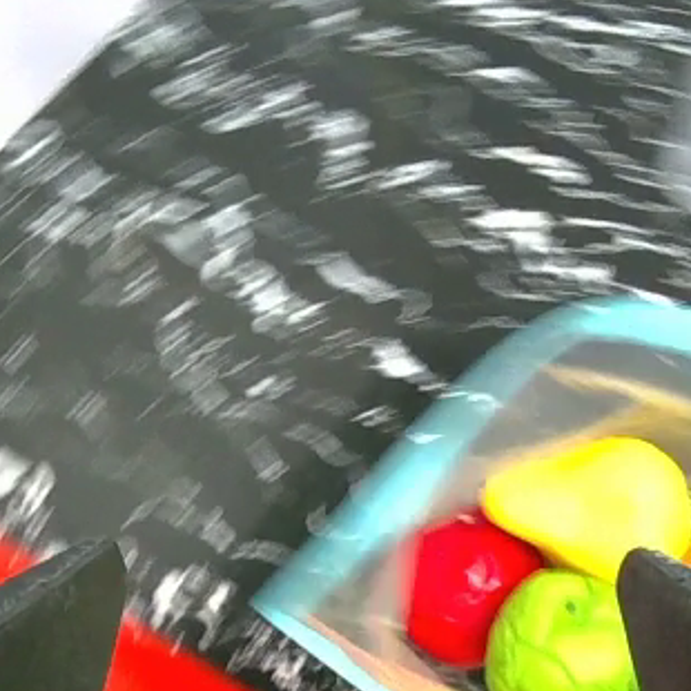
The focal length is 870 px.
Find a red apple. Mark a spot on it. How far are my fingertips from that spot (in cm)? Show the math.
Where the fingertips would meet: pixel (371, 573), depth ~ 14.9 cm
Red apple: pixel (471, 562), depth ~ 39.7 cm
Ahead = object depth - fingertip depth = 39.7 - 14.9 = 24.8 cm
Right of the fingertips ~ 4.3 cm
Down from the fingertips ~ 2.7 cm
Straight-line distance = sqrt(ahead**2 + right**2 + down**2) = sqrt(24.8**2 + 4.3**2 + 2.7**2) = 25.3 cm
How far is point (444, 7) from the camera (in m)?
0.644
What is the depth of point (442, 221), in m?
0.569
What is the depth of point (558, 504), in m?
0.381
